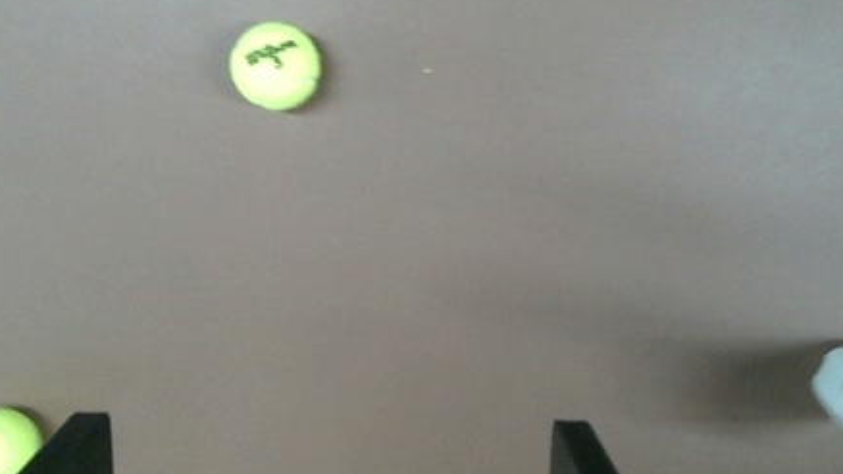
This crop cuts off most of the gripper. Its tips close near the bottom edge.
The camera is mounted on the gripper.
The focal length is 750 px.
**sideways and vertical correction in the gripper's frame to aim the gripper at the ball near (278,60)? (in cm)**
left 6.8 centimeters; up 11.7 centimeters

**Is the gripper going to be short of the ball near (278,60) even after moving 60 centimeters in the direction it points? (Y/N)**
N

